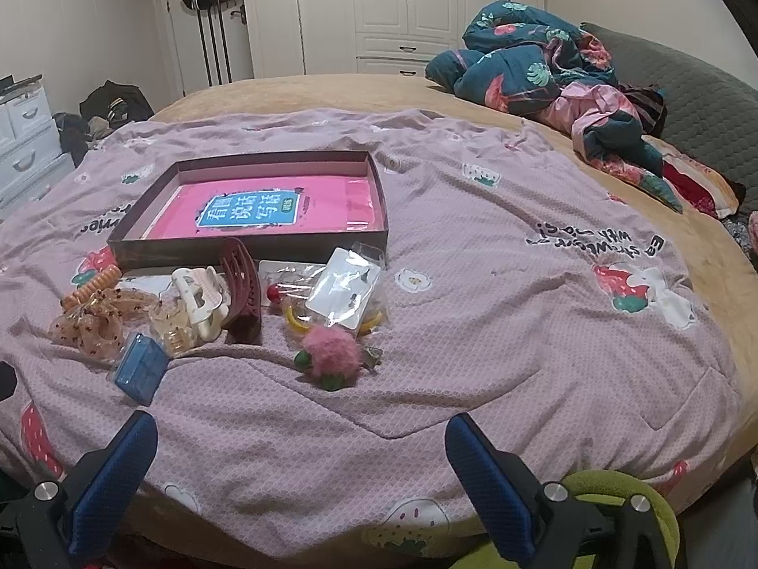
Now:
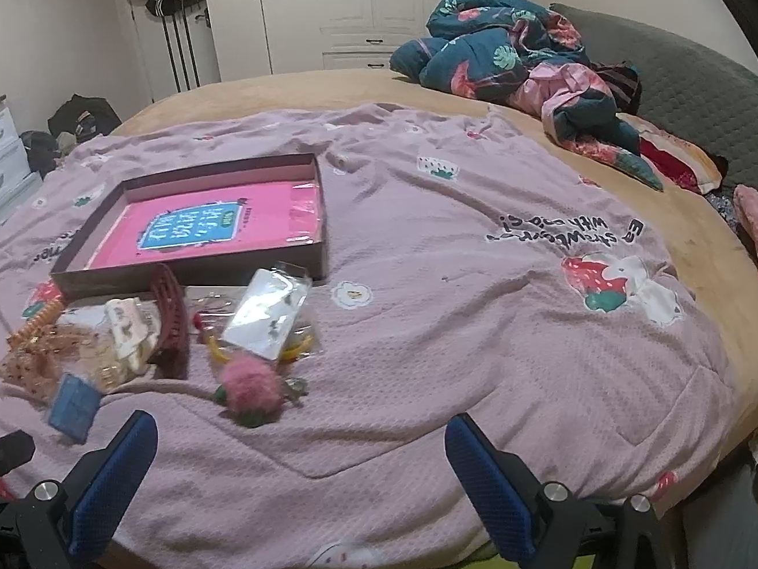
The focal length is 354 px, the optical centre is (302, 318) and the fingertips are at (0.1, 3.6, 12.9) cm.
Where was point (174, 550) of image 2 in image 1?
[244, 512]
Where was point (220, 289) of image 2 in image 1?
[293, 265]
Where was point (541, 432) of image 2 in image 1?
[579, 409]
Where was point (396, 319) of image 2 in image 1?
[454, 303]
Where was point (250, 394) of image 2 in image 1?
[335, 357]
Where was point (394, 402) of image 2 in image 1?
[458, 374]
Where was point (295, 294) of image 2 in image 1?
[371, 273]
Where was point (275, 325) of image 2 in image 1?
[355, 298]
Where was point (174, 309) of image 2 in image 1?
[248, 281]
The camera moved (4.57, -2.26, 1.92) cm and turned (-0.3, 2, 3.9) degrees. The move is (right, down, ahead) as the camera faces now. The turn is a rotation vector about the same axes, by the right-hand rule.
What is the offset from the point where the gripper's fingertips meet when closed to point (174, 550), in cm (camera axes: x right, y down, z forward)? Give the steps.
In image 1: (244, 512)
Lens distortion: too large to triangulate
Estimated depth ≈ 17.9 cm
Right of the camera ≈ -8.2 cm
Down from the camera ≈ 14.8 cm
From the fingertips = (right, down, depth) − fingertips = (-8.2, 14.8, 17.9) − (0.1, 3.6, 12.9) = (-8.3, 11.2, 5.0) cm
Is that point where the fingertips would close? no
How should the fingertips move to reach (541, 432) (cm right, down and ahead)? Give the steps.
In image 1: (579, 409)
Lens distortion: too large to triangulate
Estimated depth ≈ 18.4 cm
Right of the camera ≈ 15.7 cm
Down from the camera ≈ 7.5 cm
From the fingertips = (right, down, depth) − fingertips = (15.7, 7.5, 18.4) − (0.1, 3.6, 12.9) = (15.6, 3.9, 5.5) cm
Is that point where the fingertips would close? no
